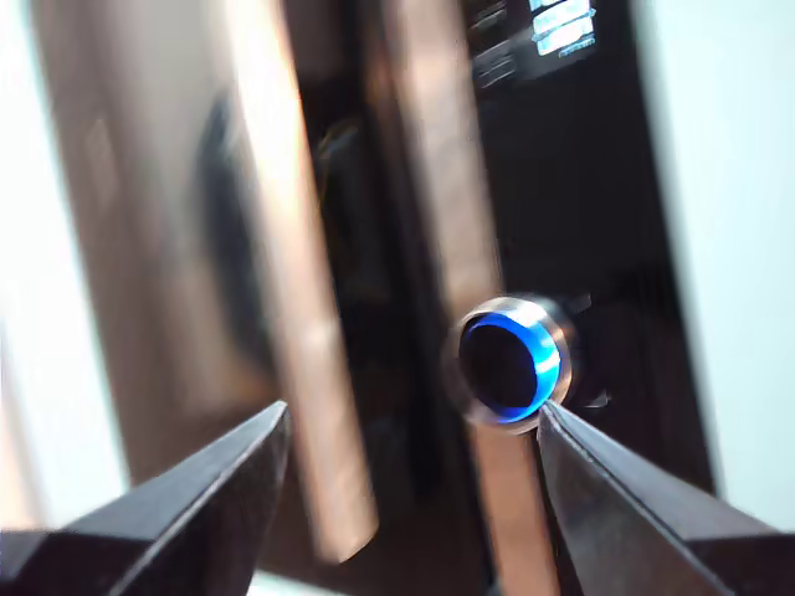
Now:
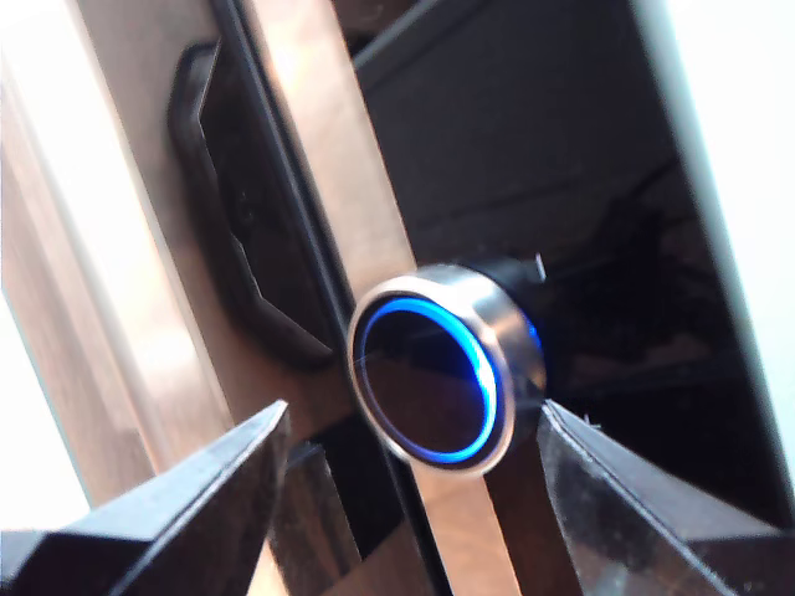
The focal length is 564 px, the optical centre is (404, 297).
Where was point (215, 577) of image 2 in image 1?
on the gripper
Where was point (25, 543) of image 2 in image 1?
on the gripper
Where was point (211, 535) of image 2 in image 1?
on the gripper
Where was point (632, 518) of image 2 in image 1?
on the gripper
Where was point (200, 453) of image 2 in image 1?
on the gripper
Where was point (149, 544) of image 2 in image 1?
on the gripper
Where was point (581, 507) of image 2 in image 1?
on the gripper
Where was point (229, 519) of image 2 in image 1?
on the gripper
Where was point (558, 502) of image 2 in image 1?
on the gripper
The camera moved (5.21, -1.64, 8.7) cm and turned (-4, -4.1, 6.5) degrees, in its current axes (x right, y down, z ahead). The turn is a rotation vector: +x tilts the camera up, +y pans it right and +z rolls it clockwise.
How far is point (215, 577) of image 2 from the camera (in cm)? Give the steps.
In image 1: it moves with the camera, so can't triangulate
Depth by eye ~ 9.4 cm
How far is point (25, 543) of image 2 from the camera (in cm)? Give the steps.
In image 1: it moves with the camera, so can't triangulate
Depth by eye ~ 5.6 cm
